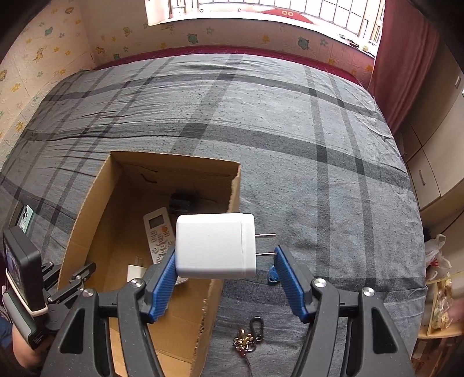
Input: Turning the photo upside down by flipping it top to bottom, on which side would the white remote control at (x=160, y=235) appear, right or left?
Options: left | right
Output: left
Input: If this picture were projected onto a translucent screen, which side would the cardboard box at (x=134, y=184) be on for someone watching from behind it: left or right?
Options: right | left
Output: right
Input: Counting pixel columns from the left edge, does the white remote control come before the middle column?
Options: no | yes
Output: yes
